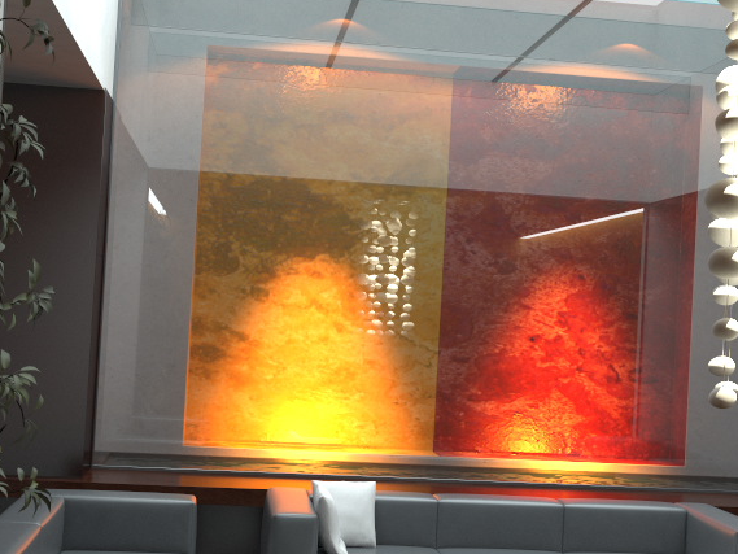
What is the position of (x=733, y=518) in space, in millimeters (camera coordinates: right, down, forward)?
(2067, 1369, 6517)

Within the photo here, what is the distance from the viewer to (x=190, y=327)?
300 inches

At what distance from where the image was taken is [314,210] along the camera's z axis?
304 inches

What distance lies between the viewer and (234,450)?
25.0 feet

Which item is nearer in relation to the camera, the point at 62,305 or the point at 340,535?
the point at 340,535

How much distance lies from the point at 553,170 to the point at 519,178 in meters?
0.25

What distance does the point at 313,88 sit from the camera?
7.75 metres

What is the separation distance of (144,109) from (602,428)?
378 centimetres

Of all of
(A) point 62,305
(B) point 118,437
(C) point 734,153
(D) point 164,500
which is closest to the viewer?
(C) point 734,153

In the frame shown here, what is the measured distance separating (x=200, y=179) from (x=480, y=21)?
2.20 m

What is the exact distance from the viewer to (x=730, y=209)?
10.5ft

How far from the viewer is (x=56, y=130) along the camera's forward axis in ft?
23.2

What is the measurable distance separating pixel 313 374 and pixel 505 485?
1.51m

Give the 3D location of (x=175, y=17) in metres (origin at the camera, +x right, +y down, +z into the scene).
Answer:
(-1.28, -1.72, 7.65)

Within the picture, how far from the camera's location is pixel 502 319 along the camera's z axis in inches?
310

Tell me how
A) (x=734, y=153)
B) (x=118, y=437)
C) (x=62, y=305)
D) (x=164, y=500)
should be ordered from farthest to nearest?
(x=118, y=437), (x=62, y=305), (x=164, y=500), (x=734, y=153)

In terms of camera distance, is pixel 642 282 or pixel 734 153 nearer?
pixel 734 153

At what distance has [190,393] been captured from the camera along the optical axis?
760 cm

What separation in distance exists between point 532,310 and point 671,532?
180cm

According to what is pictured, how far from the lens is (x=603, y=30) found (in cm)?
800

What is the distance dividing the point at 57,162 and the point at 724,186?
4847mm

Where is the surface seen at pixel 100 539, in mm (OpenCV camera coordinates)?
(-1419, 1384, 6067)
